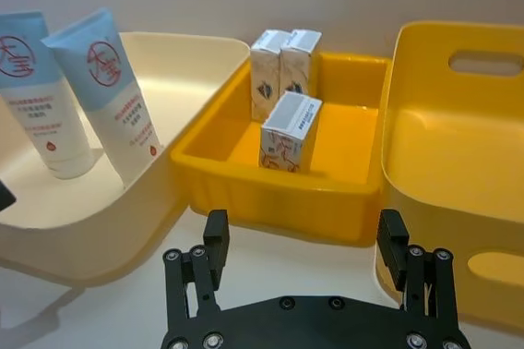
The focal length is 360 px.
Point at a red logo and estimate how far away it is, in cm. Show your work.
Position in the image: (102, 57)
Endpoints: (103, 42), (103, 85)
Size in the image = 85 - 42 = 43 px
Real size ~ 3.7 cm
Distance = focal length * real size / size in the image = 360 * 3.7 / 43 = 31.0 cm
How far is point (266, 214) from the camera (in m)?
0.326
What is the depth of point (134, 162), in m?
0.347
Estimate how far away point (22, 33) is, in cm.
32.5
